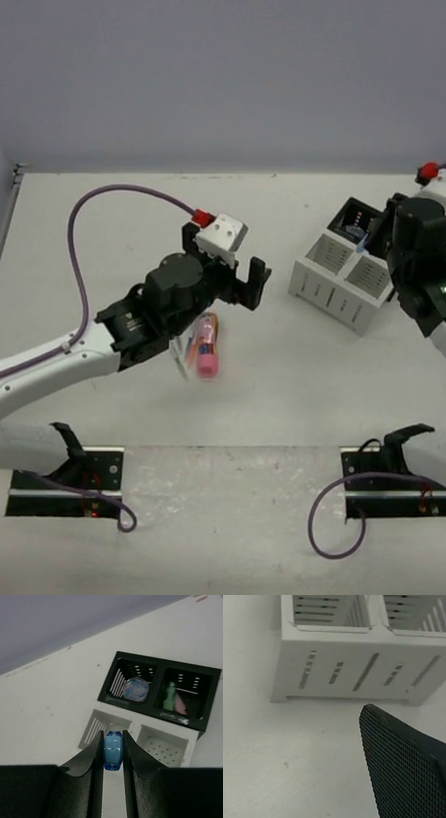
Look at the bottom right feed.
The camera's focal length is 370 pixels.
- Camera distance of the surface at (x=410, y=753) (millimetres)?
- The camera is 109 mm from the surface at (x=410, y=753).
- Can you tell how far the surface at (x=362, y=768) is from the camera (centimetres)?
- The depth is 43 cm.
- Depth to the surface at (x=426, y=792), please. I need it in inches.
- 4 in or so.
